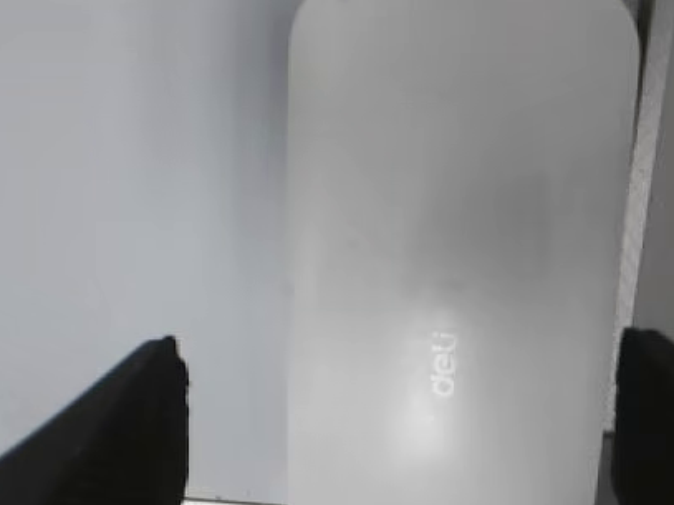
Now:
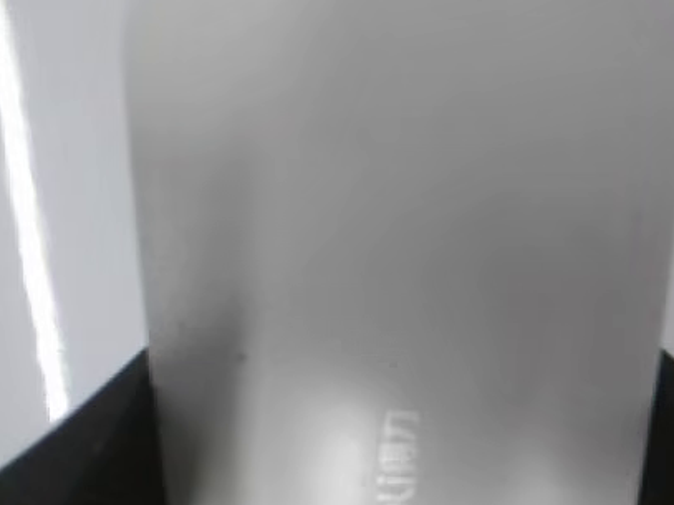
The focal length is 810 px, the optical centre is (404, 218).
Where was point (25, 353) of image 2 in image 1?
out of view
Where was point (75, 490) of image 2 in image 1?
on the gripper
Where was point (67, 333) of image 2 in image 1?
out of view
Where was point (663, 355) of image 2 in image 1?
on the gripper
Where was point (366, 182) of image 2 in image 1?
out of view
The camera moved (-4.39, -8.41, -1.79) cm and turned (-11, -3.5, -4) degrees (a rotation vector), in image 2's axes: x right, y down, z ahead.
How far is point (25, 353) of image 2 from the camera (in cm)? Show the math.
Same point in image 1: out of view, so can't triangulate
Depth by eye ≈ 21.2 cm
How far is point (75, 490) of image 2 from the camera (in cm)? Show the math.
Same point in image 1: it moves with the camera, so can't triangulate
Depth by eye ≈ 7.9 cm
